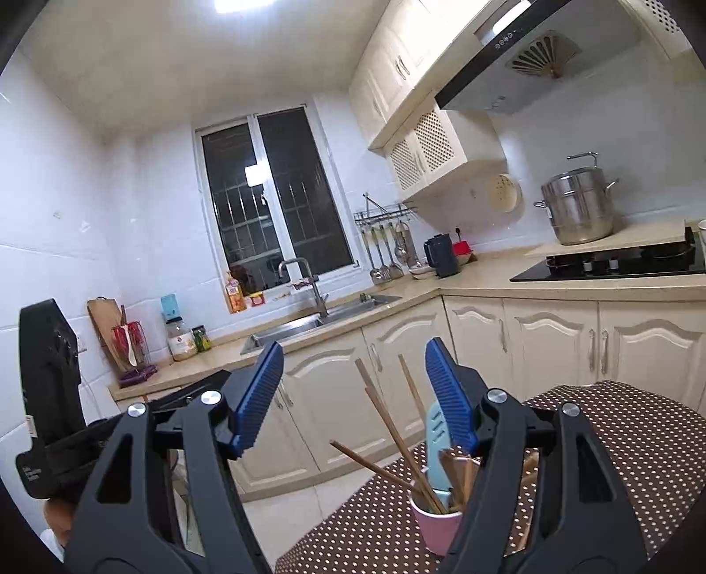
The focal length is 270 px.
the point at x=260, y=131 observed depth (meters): 1.67
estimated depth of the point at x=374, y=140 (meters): 1.64
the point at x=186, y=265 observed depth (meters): 1.41
